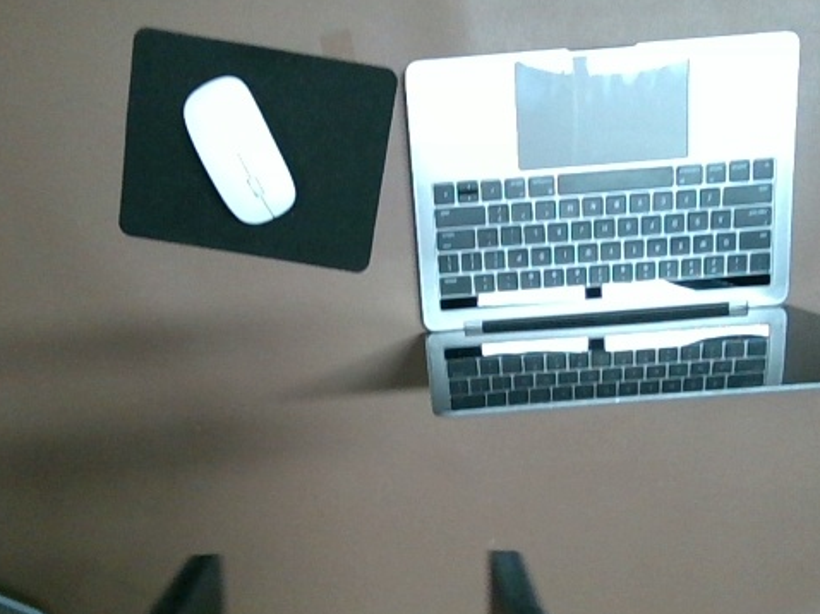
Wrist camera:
Q1. The white mouse at (227, 127), left or right of the fingertips, and how much? Reply in plain English.
A1. In the left-right direction, the white mouse at (227, 127) is displaced from the claw by 0.120 meters left.

Q2. Gripper needs to go left or right to reach the laptop at (604, 191)? Reply in plain English.
A2. Relative to the end effector, the laptop at (604, 191) falls on the right.

Q3. From the fingertips, how far forward (along the gripper axis) is the white mouse at (227, 127)? Reply in plain English.
A3. Looking down the gripper's axis, the fingertips are behind the white mouse at (227, 127) by 0.356 meters.

Q4. How much more must the gripper move forward for its fingers to be level with the laptop at (604, 191)? Reply in plain English.
A4. The axial distance from the jaws to the laptop at (604, 191) is 0.377 meters.

